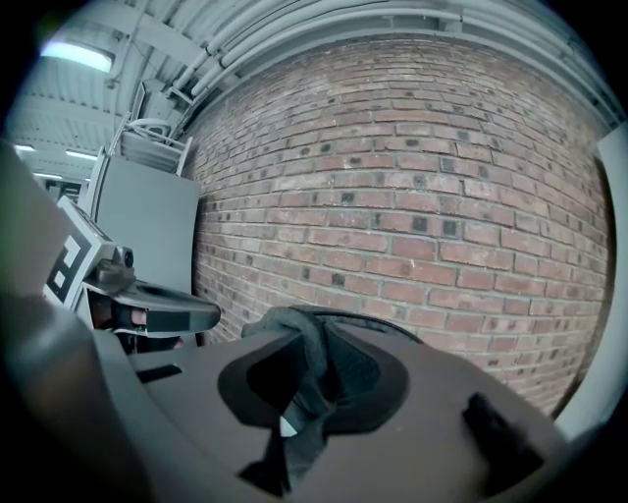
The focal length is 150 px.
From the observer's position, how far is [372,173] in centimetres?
37.9

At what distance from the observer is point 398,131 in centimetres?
34.0

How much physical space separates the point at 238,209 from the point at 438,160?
74.5cm

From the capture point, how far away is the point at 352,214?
402 mm

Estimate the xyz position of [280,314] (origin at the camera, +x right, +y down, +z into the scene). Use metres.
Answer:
(-0.029, 0.049, 0.110)

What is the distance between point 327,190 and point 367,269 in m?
0.26

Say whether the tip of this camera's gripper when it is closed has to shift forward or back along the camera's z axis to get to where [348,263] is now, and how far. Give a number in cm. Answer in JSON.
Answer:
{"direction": "forward", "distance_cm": 29.9}

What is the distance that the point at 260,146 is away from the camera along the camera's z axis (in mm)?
563

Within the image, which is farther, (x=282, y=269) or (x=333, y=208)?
(x=282, y=269)

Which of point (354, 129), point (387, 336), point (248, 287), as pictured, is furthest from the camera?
point (248, 287)

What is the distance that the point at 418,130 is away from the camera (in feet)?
1.03

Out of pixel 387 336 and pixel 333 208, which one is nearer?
pixel 387 336

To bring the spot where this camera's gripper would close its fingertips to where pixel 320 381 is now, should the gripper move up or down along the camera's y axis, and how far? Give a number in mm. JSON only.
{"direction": "down", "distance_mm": 49}

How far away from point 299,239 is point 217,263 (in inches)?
19.76

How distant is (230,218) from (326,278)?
531mm

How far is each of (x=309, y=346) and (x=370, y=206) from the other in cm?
37.7

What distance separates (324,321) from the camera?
0.10 meters

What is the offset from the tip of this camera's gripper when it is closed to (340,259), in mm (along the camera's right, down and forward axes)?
(71, -31, 309)

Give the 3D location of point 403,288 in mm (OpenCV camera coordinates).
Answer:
(223, 93, 346)

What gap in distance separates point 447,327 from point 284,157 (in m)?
0.76

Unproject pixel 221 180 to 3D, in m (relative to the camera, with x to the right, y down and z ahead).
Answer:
(-0.524, -0.392, 0.682)

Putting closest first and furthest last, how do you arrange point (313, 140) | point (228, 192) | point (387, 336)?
point (387, 336) < point (313, 140) < point (228, 192)

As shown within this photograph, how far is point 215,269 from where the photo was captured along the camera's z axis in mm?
678

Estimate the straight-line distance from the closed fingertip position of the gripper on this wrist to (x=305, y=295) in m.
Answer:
0.36

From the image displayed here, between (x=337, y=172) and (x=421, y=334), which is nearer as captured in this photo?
(x=421, y=334)

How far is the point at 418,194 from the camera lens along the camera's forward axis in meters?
0.33

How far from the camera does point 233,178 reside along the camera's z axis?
634mm
